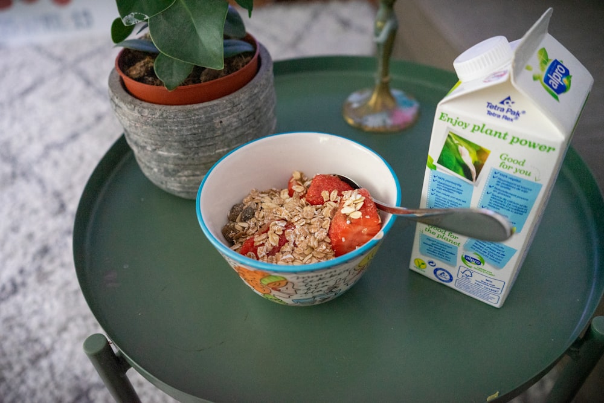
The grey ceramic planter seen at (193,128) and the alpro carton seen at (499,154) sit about 24 centimetres from each other.
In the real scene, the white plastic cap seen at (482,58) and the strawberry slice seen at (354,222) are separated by 14 centimetres, point to point.
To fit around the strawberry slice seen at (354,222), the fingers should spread 3 centimetres.
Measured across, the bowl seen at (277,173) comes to 15 centimetres.
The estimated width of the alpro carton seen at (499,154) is 8 centimetres.
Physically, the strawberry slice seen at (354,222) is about 5 centimetres in length.
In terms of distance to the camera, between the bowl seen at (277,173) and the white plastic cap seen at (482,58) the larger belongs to the bowl.
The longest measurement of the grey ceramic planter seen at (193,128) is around 12 centimetres.
